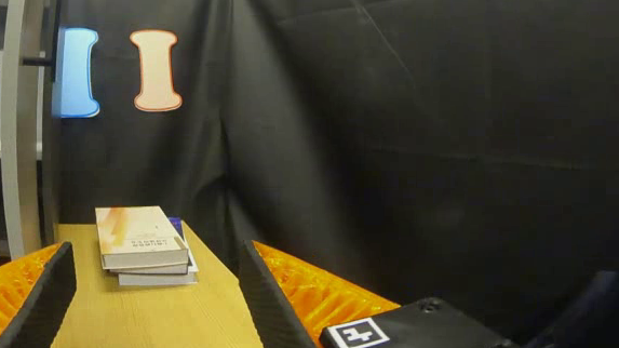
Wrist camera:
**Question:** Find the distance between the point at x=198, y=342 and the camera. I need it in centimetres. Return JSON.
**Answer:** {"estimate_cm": 58.5}

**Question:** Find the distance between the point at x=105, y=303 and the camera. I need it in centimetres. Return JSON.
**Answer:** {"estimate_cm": 60.7}

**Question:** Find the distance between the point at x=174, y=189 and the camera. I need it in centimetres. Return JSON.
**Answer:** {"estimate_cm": 117.0}

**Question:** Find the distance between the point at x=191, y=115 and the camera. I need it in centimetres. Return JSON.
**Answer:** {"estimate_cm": 114.8}

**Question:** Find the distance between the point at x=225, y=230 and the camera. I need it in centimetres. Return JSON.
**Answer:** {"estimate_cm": 126.3}

